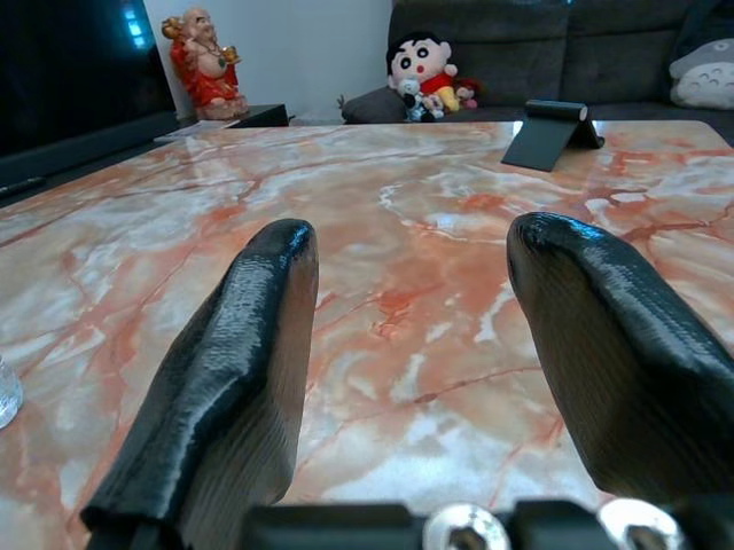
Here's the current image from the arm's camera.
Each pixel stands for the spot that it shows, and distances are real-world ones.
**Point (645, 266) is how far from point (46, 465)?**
264 mm

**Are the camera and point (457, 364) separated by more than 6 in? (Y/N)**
Y

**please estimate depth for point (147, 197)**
581 mm

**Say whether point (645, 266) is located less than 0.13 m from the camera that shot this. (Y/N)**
Y

